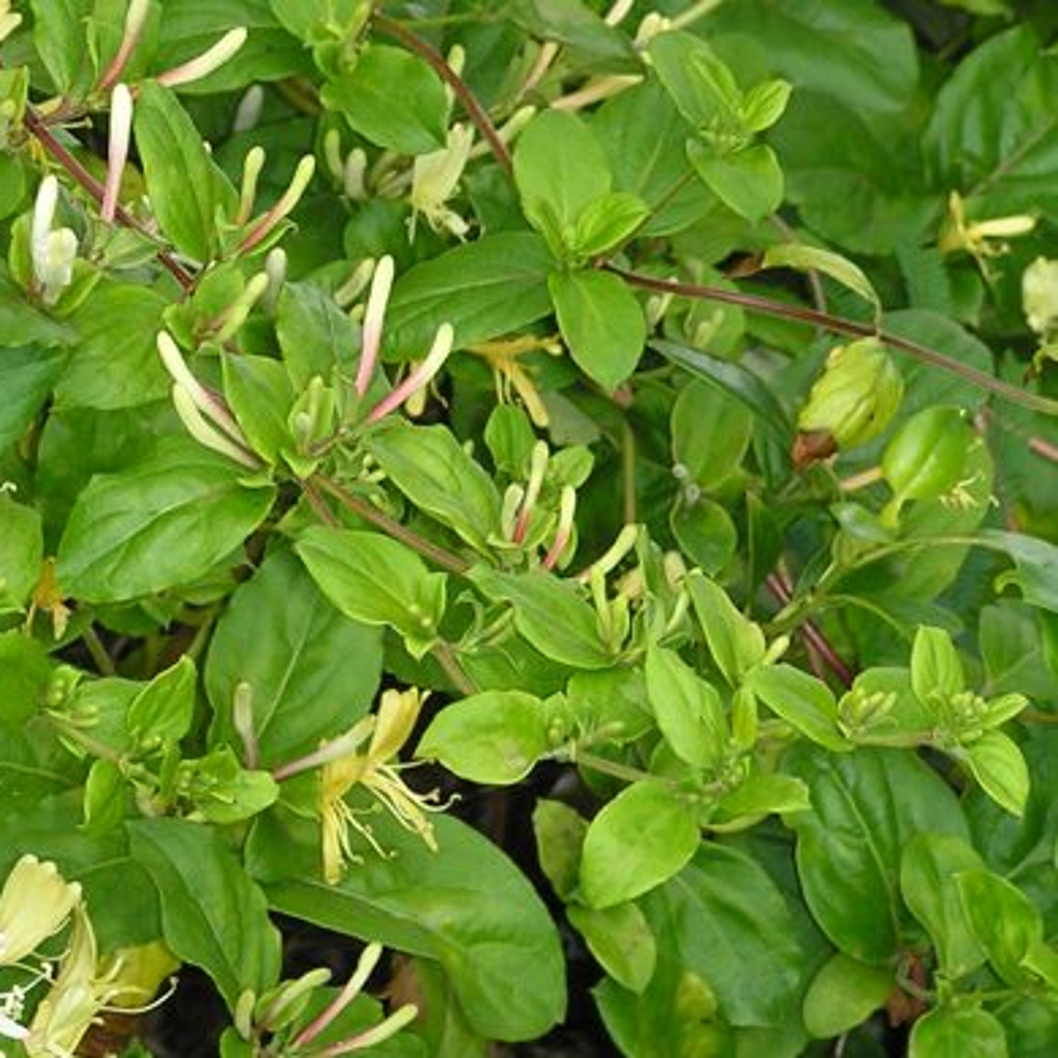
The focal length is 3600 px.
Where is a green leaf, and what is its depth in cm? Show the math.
Position in the image: (429, 915)
Opposite edges: (256, 828), (562, 980)
Size in pixels = √((562 - 256)² + (980 - 828)²) = 342 px
True size ≈ 6.5 cm
Depth = focal length × true size / size in pixels = 3600 × 6.5 / 342 = 68.4 cm
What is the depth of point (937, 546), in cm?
75.4
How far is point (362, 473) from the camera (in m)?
0.67
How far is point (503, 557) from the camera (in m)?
0.67
